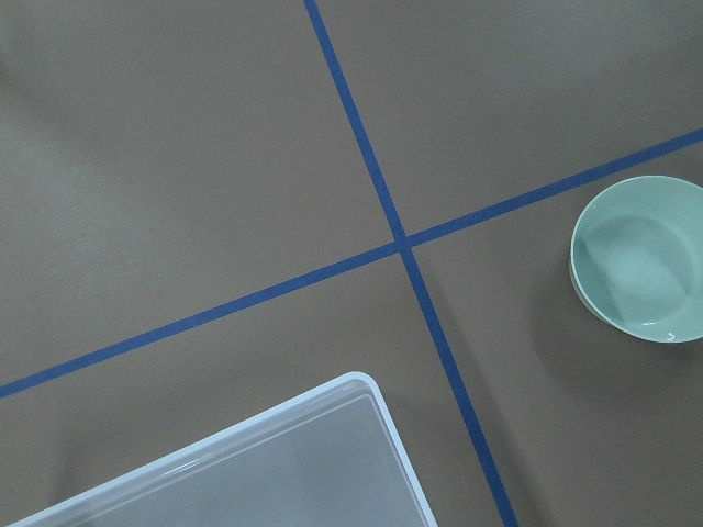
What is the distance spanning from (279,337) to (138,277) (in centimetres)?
13.4

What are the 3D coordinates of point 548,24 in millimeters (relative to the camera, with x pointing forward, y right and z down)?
(440, 170, -209)

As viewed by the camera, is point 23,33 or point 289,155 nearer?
point 289,155

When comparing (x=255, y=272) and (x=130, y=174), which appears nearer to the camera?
(x=255, y=272)

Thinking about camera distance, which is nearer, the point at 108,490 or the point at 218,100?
the point at 108,490

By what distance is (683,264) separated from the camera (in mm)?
390

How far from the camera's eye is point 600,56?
0.429m

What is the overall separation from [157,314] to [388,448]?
0.218m

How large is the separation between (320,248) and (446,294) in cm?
11.0

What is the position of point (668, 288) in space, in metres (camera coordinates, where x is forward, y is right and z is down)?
(0.387, 0.240, 0.016)

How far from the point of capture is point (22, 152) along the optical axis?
47.3 centimetres

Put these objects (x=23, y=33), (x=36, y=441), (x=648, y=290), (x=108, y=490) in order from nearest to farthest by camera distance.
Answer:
1. (x=108, y=490)
2. (x=648, y=290)
3. (x=36, y=441)
4. (x=23, y=33)

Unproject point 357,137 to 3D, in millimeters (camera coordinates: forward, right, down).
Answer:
(440, 5, -111)

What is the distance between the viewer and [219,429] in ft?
1.323

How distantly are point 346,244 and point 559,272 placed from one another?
17.0cm

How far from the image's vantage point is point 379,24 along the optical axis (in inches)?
18.08

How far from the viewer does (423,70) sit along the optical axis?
445 mm

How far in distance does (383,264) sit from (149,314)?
0.200 meters

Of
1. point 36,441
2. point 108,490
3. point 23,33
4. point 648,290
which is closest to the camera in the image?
point 108,490

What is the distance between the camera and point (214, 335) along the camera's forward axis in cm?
41.9

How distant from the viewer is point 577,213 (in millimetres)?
407

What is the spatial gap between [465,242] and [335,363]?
0.467ft

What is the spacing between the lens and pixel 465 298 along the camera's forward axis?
40.3cm
